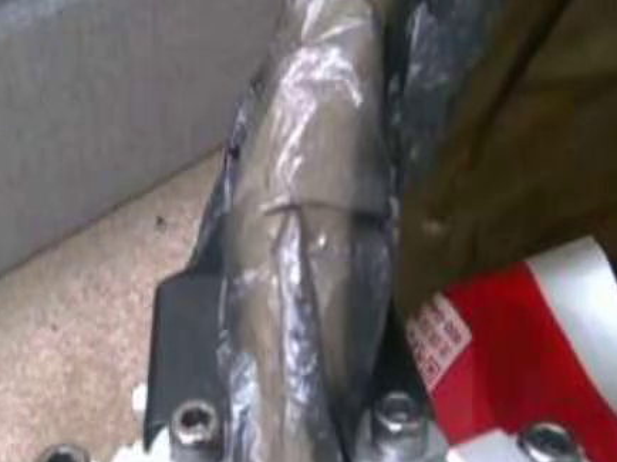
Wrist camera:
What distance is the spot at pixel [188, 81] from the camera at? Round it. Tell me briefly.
About 58cm from the camera.

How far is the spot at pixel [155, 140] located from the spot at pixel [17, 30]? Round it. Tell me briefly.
Around 16cm, point to point.

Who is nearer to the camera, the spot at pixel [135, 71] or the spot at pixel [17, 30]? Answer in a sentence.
I'd say the spot at pixel [17, 30].

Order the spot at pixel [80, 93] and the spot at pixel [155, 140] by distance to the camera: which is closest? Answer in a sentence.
It looks like the spot at pixel [80, 93] is nearer.

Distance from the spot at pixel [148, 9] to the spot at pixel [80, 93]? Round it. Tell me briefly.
roughly 7cm

